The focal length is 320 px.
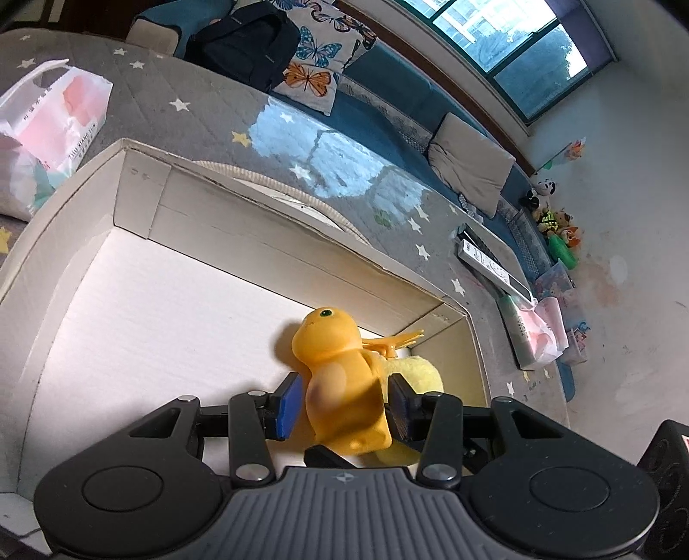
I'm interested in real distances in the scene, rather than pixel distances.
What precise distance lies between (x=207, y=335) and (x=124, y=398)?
66mm

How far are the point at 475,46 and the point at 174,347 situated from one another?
2.888 metres

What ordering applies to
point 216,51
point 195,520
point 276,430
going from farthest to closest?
point 216,51 > point 276,430 > point 195,520

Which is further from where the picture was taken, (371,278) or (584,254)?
(584,254)

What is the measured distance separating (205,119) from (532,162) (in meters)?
2.862

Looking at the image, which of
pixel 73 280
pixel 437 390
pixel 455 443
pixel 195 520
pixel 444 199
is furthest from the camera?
pixel 444 199

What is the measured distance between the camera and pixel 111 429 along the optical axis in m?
0.120

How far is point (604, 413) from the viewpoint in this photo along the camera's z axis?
1.415 metres

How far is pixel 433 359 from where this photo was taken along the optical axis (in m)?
0.269

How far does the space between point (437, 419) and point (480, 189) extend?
200.1 cm

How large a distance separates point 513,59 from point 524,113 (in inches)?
22.84

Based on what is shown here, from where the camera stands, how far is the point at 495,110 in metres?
2.097

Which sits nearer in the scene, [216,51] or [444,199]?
[444,199]

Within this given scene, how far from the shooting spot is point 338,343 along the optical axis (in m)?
0.168

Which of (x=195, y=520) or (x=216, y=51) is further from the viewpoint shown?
(x=216, y=51)

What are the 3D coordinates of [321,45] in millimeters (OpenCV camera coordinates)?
(-108, -1115, 1050)

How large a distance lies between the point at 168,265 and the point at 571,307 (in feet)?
6.663

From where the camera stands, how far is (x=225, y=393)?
17.1 cm

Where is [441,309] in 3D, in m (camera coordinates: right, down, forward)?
(0.076, 0.005, 0.248)

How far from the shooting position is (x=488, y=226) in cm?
176.0

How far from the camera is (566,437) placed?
6.3 centimetres

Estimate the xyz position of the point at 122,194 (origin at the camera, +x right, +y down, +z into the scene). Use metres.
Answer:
(-0.134, -0.065, 0.149)

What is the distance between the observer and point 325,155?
37.1 centimetres
